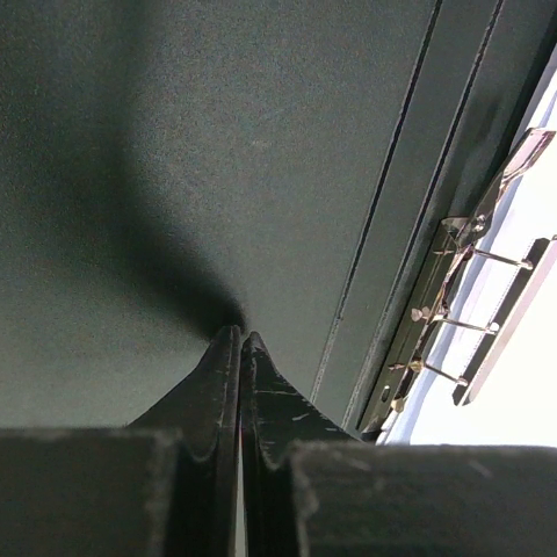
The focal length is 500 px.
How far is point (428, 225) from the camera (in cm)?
15.7
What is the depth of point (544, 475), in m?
0.032
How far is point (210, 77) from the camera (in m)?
0.106
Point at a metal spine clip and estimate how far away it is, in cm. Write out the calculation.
Position in the image: (460, 232)
Edge pixels: (424, 263), (520, 318)
Span in the image = √((520 − 424)² + (318 − 263)²) = 111 px
Physical span ≈ 3.4 cm
Depth = focal length × physical span ÷ span in the image = 500 × 3.4 ÷ 111 = 15.3 cm
